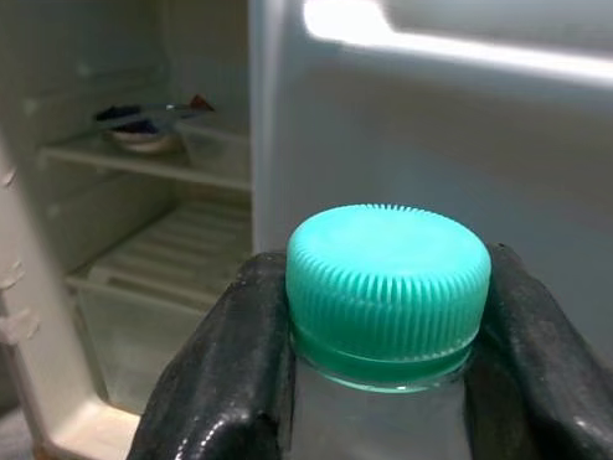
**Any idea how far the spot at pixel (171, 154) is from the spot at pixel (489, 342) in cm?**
56 centimeters

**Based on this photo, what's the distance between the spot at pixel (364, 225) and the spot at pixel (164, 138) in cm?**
54 centimeters

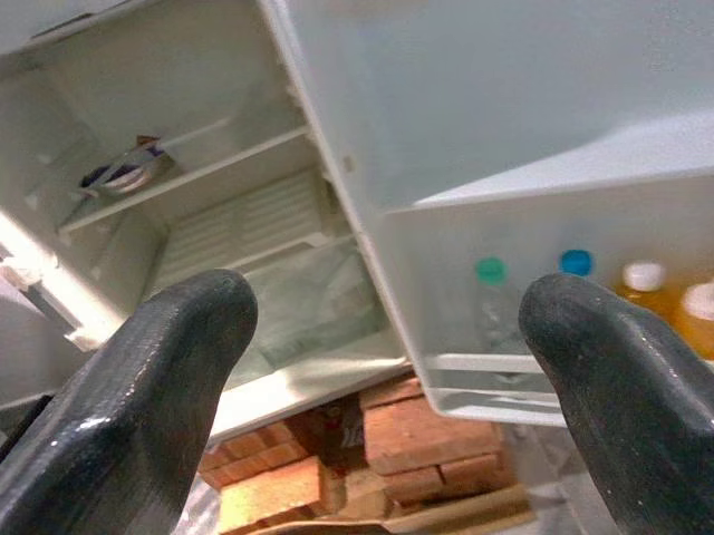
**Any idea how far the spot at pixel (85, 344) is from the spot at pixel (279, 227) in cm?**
33 centimeters

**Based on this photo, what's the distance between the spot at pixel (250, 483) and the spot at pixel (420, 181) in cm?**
75 centimeters

